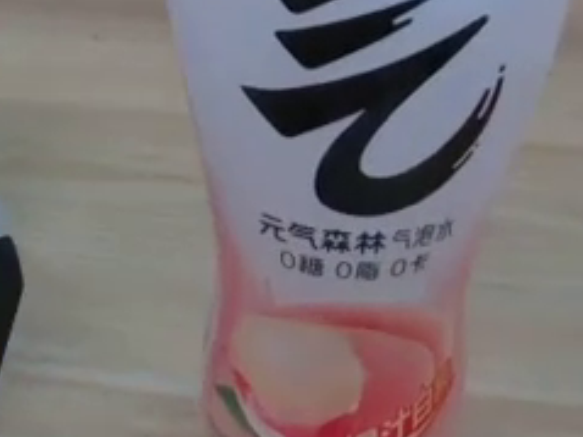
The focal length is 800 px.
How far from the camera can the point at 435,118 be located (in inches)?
4.68

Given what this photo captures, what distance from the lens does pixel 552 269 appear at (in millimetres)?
280

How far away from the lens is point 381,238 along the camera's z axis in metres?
0.14

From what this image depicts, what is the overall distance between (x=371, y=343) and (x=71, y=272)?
0.512 ft

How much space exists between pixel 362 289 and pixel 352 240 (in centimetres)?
1.3

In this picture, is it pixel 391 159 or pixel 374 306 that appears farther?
pixel 374 306

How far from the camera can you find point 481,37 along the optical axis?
11.3cm

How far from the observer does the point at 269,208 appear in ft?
0.44

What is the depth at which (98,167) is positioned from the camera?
0.33m

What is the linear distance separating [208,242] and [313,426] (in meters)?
0.13

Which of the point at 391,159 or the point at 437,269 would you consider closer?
the point at 391,159

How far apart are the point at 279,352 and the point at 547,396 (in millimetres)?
116

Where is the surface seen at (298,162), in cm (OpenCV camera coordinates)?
(0.1, -0.8, 12.5)

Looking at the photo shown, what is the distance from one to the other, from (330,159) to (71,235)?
0.19 meters

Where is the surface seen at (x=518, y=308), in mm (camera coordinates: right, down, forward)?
(76, 31, 266)

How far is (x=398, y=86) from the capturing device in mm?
114

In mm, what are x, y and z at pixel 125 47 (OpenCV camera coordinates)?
(-83, -84, 401)

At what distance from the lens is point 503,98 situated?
123 mm

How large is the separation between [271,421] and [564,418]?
0.11 metres

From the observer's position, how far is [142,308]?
0.27m
